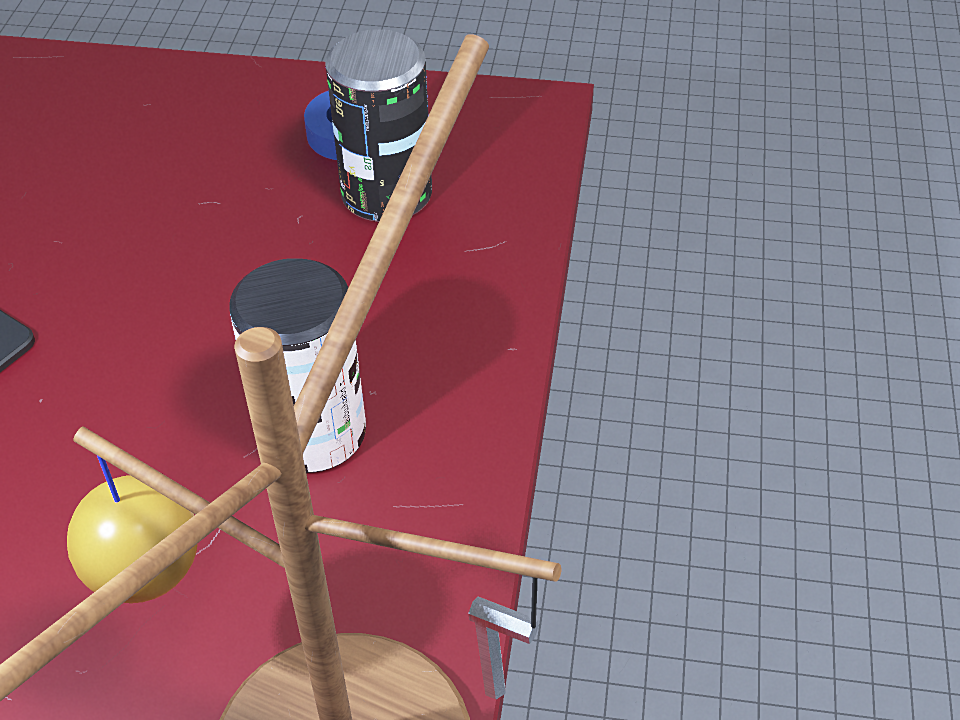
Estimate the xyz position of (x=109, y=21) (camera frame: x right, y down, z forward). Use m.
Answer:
(-0.637, -0.582, 2.239)

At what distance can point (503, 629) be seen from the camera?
0.482 m

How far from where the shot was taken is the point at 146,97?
1.028m

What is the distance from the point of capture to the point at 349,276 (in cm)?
89.3

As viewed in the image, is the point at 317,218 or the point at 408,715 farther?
the point at 317,218

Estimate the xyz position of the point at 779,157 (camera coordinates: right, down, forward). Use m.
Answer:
(0.455, -0.308, 1.980)

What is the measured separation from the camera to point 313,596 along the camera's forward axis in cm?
53.1

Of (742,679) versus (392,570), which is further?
(742,679)

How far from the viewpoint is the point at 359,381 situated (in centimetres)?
76.2

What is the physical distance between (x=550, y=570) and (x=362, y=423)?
0.357m

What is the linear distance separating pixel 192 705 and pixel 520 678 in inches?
30.32

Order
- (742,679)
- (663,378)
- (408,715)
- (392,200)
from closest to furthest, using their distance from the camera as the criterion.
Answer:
(392,200) < (408,715) < (742,679) < (663,378)

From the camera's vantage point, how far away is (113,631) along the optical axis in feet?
2.339

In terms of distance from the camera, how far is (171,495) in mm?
528

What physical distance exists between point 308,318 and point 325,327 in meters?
0.011

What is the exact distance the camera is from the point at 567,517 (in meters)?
1.548

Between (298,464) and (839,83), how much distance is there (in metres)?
1.819
